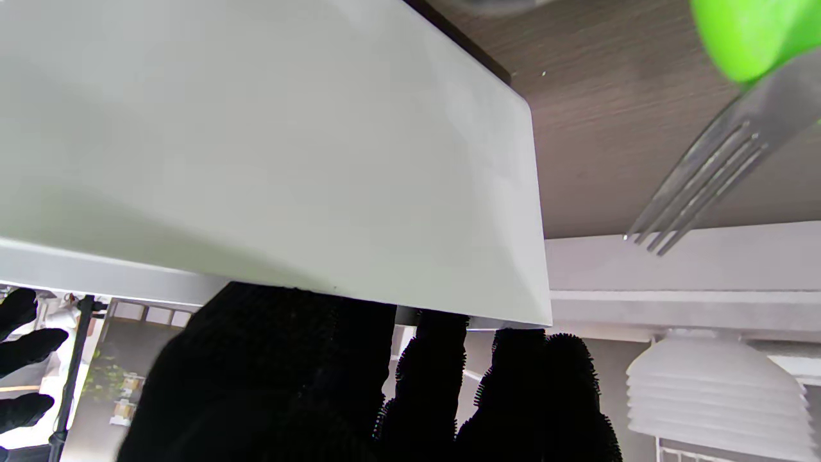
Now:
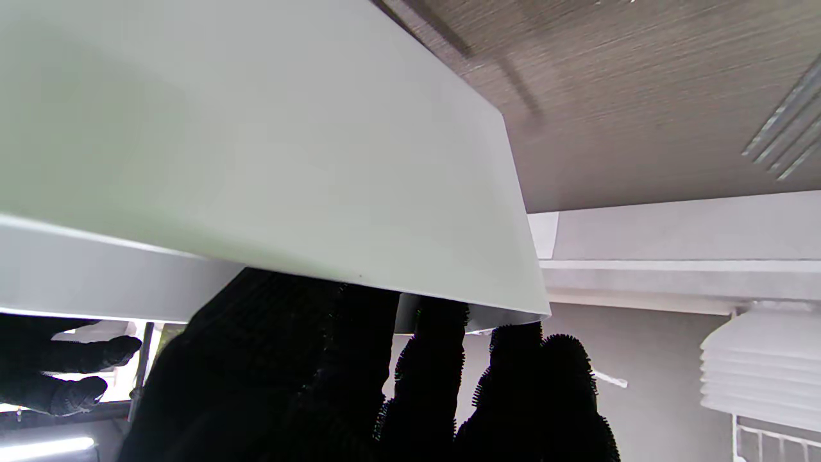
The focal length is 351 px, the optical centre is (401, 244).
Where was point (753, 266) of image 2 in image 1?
[667, 296]
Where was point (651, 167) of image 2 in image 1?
[578, 207]
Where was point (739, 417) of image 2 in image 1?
[661, 439]
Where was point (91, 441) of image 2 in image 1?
out of view
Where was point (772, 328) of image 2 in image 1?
[685, 354]
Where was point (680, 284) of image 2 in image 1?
[607, 313]
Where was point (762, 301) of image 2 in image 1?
[676, 329]
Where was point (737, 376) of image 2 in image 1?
[658, 400]
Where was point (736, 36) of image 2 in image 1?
[639, 105]
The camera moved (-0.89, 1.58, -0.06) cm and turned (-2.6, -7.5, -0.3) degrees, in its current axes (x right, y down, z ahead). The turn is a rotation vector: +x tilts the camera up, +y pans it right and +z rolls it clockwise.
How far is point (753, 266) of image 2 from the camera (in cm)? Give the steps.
Match in image 1: (667, 296)
Lens distortion: small
Corrected for the turn = (667, 296) rotated by (2.6, 7.5, 0.3) degrees = (745, 287)
Parallax in y = 287 − 266 = 21 px
Pixels from centre = 287 − 244 = 43 px
Depth = (focal length × move down − pixels from centre × move ahead) / parallax = (351 × 1.58 − 43 × (-0.06)) / 21 = (554.58 − (-2.58)) / 21 = 557.16 / 21 = 26.5 cm
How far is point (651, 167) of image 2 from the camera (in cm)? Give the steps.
Match in image 1: (578, 207)
Lens distortion: small
Corrected for the turn = (578, 207) rotated by (2.6, 7.5, 0.3) degrees = (642, 188)
Parallax in y = 188 − 167 = 21 px
Pixels from centre = 188 − 244 = -56 px
Depth = (focal length × move down − pixels from centre × move ahead) / parallax = (351 × 1.58 − (-56) × (-0.06)) / 21 = (554.58 − 3.36) / 21 = 551.22 / 21 = 26.2 cm
